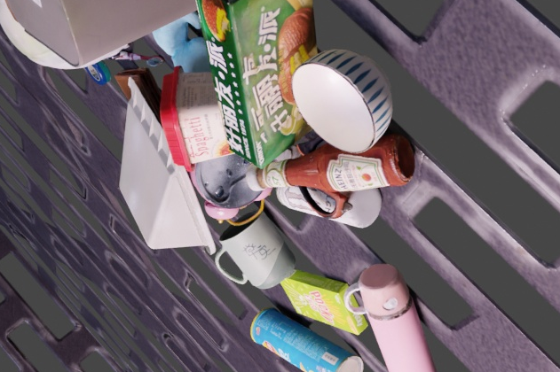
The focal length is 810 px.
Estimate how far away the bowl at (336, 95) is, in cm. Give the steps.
Opposite edges: (342, 49), (342, 150)
True size: about 11.0 cm
Size in pixels = 150 - 49 = 101 px
Depth = focal length * true size / size in pixels = 810 * 11.0 / 101 = 88.2 cm
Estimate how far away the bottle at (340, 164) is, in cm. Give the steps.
Opposite edges: (246, 177), (414, 158)
True size: about 19.7 cm
Size in pixels = sqrt((414 - 246)^2 + (177 - 158)^2) = 169 px
Depth = focal length * true size / size in pixels = 810 * 19.7 / 169 = 94.4 cm
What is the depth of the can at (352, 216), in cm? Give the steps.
Opposite edges: (277, 200), (381, 204)
True size: about 13.5 cm
Size in pixels = sqrt((381 - 277)^2 + (204 - 200)^2) = 104 px
Depth = focal length * true size / size in pixels = 810 * 13.5 / 104 = 105.1 cm
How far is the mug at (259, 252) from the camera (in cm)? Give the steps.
Opposite edges: (230, 225), (266, 289)
True size: about 11.5 cm
Size in pixels = sqrt((266 - 230)^2 + (289 - 225)^2) = 73 px
Depth = focal length * true size / size in pixels = 810 * 11.5 / 73 = 127.6 cm
